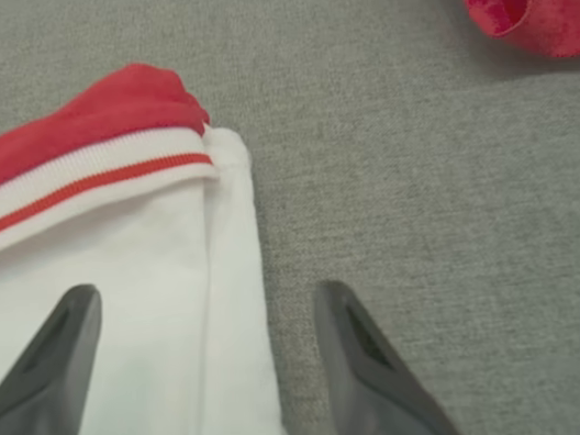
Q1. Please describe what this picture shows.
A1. A white fabric item with a red section and a red-striped ribbed band lies on a grey textile surface, with dark gripper fingers at the bottom and part of a red object at the top right.

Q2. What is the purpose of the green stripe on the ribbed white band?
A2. The stripe on the ribbed white band is red, not green, and its purpose is not evident.

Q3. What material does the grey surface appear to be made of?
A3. Woven fabric

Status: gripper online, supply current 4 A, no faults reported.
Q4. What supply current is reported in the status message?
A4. The reported supply current is 4 A.

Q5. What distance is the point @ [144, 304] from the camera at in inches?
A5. 5.2

